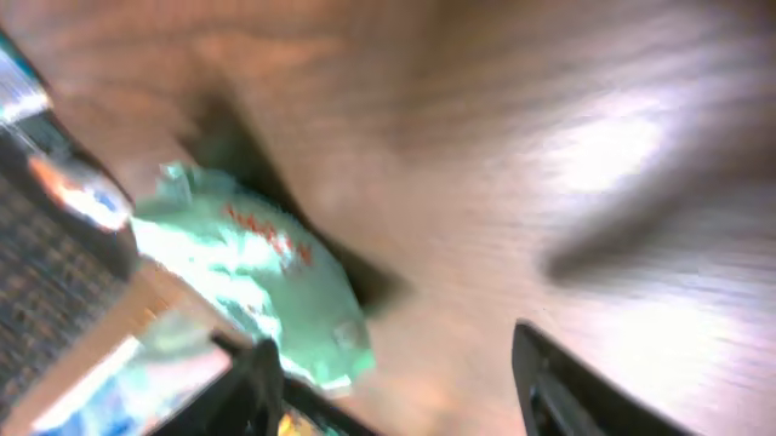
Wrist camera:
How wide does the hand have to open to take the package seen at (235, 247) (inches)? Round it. 2
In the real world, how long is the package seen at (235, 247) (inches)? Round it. 4
